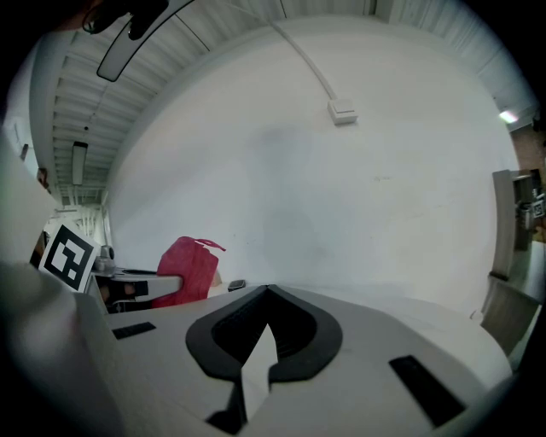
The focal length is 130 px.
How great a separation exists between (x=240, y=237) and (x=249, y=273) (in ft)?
0.497

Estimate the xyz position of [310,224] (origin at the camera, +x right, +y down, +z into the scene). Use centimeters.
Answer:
(12.7, 1.5, 41.7)

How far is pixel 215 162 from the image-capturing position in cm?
51.6

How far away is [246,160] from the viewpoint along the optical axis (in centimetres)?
47.2

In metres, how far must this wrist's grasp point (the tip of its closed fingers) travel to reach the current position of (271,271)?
0.389

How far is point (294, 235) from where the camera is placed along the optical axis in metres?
0.435

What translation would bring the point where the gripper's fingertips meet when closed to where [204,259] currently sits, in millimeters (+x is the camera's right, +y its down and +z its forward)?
(-109, 14, 94)

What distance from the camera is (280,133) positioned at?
424mm

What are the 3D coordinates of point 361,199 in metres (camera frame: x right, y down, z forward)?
(0.283, -0.065, 0.362)

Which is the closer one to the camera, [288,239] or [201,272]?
[201,272]

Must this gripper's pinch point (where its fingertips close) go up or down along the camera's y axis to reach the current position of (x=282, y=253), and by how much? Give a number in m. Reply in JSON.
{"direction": "down", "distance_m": 0.069}

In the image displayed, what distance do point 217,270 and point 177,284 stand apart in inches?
17.00

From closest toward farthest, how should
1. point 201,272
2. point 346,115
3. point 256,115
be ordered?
point 201,272 < point 346,115 < point 256,115

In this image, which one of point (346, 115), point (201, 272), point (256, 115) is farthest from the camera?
point (256, 115)

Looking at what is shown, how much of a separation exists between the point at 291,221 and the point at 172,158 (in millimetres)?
777

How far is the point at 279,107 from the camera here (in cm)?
41.5

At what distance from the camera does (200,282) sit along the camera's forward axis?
0.185 metres

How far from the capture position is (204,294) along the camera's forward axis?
0.602ft

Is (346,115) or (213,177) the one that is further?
(213,177)

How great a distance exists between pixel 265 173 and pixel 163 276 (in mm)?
417

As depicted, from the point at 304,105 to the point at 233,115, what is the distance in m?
0.312

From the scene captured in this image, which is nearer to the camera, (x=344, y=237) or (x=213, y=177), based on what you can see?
(x=344, y=237)

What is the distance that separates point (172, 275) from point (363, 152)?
1.897ft

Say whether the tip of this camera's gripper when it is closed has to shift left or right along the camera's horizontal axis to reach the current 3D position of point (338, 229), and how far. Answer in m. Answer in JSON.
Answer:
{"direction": "right", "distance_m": 0.219}

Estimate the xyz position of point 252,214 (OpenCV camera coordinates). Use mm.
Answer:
(-76, -19, 479)

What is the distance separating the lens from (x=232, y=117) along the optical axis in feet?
1.570

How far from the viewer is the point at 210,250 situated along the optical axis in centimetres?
55.5
